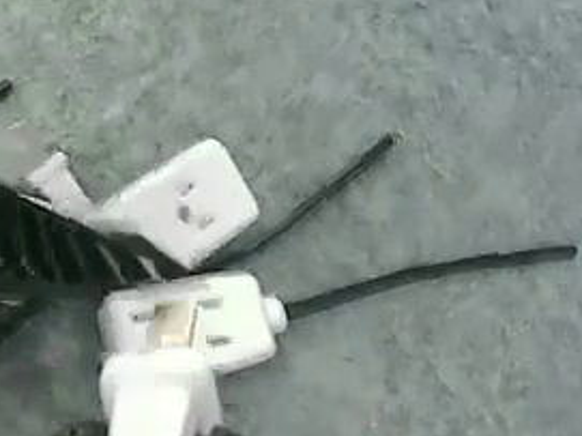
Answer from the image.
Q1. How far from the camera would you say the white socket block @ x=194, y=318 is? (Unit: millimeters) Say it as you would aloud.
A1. two hundred eighty-nine millimetres

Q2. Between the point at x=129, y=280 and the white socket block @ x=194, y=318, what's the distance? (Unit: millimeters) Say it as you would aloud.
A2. twenty-four millimetres

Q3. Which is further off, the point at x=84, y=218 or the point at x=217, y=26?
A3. the point at x=217, y=26

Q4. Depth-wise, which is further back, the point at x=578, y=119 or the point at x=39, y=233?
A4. the point at x=578, y=119

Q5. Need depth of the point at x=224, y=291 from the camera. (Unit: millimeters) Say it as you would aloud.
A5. two hundred ninety-six millimetres

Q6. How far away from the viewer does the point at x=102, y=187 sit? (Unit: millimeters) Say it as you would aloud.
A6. three hundred ten millimetres

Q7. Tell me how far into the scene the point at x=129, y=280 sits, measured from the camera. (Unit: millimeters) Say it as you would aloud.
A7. two hundred seventy-nine millimetres

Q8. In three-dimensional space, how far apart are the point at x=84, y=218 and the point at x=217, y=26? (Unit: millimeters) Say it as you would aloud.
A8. ninety-six millimetres

